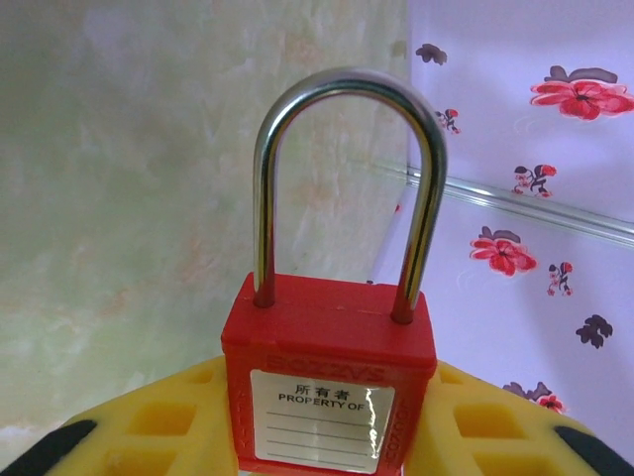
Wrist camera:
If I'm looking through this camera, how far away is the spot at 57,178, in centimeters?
13.1 cm
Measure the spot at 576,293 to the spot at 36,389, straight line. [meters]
0.785 m
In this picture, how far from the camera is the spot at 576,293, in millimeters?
687 mm
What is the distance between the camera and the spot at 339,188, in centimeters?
40.9 cm
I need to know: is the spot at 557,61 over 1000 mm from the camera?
no
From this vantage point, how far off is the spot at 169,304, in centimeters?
20.8 cm
